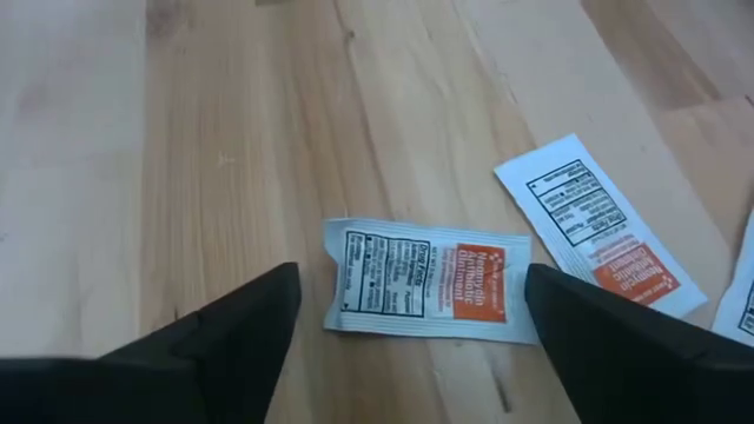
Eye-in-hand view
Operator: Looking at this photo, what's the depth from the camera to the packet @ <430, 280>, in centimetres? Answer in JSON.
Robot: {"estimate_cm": 10.8}
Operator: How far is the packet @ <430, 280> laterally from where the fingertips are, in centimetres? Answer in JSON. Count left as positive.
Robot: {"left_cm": -0.4}
